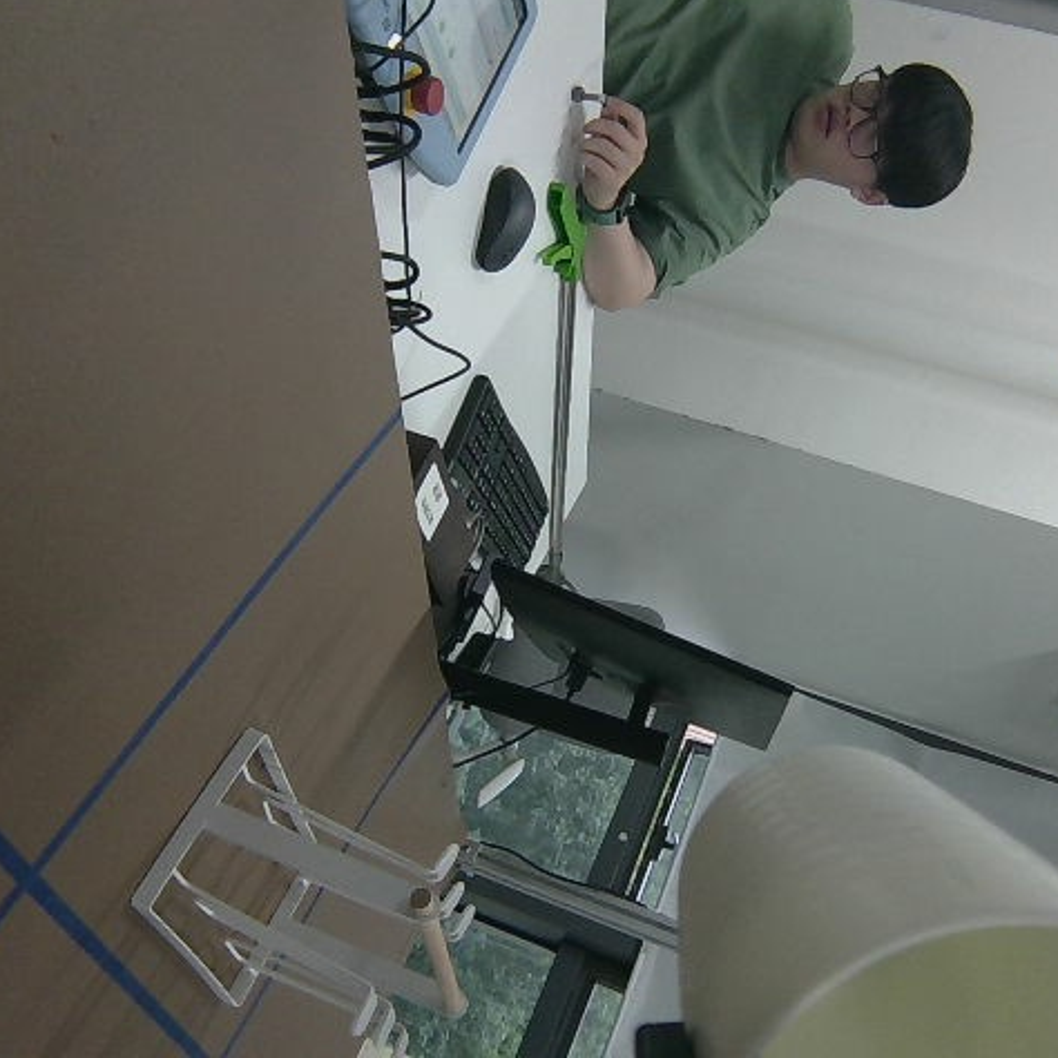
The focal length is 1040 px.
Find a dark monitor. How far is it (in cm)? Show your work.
Location: (722, 695)
Edge pixels: (503, 601), (778, 719)
Size in pixels = √((778 - 503)² + (719 - 601)²) = 299 px
Actual size ≈ 31.6 cm
Distance from the camera = focal length × actual size / size in pixels = 1040 × 31.6 / 299 = 109.9 cm
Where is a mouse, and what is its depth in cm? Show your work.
Location: (510, 208)
Edge pixels: (497, 271), (517, 170)
Size in pixels = √((517 - 497)² + (271 - 170)²) = 103 px
Actual size ≈ 10.5 cm
Distance from the camera = focal length × actual size / size in pixels = 1040 × 10.5 / 103 = 106.0 cm
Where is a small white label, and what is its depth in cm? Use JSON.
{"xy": [434, 489], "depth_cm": 99.7}
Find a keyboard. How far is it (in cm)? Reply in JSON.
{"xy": [483, 454], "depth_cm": 123.5}
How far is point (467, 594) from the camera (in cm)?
124.3
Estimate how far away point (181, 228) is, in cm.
49.8
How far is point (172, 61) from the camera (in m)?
0.458
